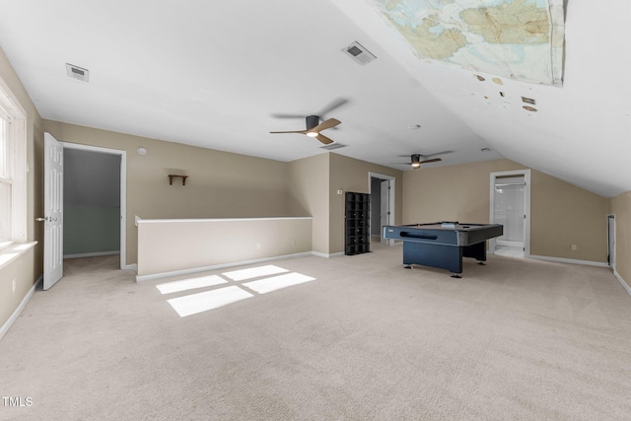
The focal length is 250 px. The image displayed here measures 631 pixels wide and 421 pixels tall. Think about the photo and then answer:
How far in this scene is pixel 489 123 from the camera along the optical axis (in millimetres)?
3230

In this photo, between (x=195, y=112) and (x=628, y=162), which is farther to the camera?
(x=195, y=112)

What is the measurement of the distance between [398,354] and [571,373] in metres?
1.10

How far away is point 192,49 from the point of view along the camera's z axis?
2195 mm

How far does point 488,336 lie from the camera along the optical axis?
85.1 inches

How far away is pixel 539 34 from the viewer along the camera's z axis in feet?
3.52

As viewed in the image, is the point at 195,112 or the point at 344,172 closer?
the point at 195,112

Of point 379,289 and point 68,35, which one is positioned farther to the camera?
point 379,289

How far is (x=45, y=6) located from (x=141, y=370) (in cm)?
256

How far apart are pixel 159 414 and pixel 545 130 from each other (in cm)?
385

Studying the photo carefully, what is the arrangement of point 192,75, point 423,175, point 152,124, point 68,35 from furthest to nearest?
1. point 423,175
2. point 152,124
3. point 192,75
4. point 68,35

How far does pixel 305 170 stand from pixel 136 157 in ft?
11.6

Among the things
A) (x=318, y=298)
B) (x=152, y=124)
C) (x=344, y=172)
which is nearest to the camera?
(x=318, y=298)

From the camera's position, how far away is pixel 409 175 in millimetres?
8094

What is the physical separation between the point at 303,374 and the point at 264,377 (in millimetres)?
248

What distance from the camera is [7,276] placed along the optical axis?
2.27 metres

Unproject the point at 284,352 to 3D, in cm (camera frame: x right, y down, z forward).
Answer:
(-24, 108, 192)

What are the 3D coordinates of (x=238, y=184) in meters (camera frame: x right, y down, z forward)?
(-1.84, -0.61, 6.03)

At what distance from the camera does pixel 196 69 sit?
2.50 metres

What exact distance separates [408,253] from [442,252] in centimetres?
59

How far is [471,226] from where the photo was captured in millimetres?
4781

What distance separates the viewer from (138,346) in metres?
2.00

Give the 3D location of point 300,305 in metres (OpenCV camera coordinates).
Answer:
(-0.17, 1.08, 2.88)
